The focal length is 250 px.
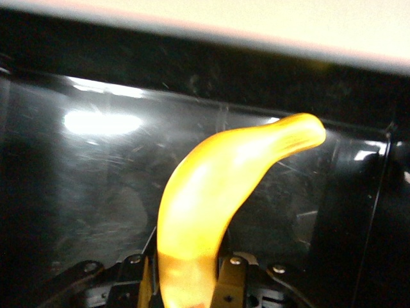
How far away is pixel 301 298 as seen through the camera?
9.1 centimetres

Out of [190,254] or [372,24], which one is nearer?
[190,254]

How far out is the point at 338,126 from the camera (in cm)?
18.3

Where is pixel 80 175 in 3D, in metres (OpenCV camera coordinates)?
(-0.099, 0.015, 0.193)

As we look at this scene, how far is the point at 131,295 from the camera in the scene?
0.087 metres

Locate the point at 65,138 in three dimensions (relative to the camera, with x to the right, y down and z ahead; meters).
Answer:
(-0.110, -0.014, 0.191)

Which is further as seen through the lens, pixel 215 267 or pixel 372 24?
pixel 372 24

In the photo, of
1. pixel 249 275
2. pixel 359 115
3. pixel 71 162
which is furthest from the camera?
pixel 71 162

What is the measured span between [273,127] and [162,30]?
0.233 ft

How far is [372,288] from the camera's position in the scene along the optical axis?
0.593 feet

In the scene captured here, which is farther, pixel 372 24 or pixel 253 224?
pixel 253 224

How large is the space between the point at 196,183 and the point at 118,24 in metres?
0.083

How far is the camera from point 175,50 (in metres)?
0.134

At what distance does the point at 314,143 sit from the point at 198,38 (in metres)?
0.078

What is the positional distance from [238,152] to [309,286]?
62mm

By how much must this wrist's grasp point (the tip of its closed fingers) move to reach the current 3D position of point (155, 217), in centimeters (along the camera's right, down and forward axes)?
(-2.9, -1.5, 2.9)

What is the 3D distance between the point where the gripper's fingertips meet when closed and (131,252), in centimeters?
6.1

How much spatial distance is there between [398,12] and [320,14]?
0.057m

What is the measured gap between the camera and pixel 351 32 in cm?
13.9

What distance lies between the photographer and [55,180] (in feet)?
0.638

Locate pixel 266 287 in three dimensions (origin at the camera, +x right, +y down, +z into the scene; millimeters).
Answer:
(25, 56, 105)

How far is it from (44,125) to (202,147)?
0.145 meters

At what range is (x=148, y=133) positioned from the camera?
0.618 ft

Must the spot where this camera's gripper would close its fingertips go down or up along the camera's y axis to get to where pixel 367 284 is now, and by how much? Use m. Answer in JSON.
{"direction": "down", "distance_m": 0.033}

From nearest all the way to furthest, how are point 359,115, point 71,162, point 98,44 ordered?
point 98,44, point 359,115, point 71,162

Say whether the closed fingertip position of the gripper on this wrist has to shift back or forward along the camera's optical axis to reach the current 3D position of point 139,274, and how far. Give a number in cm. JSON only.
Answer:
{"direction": "back", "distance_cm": 5.7}

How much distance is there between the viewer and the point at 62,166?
0.193 metres
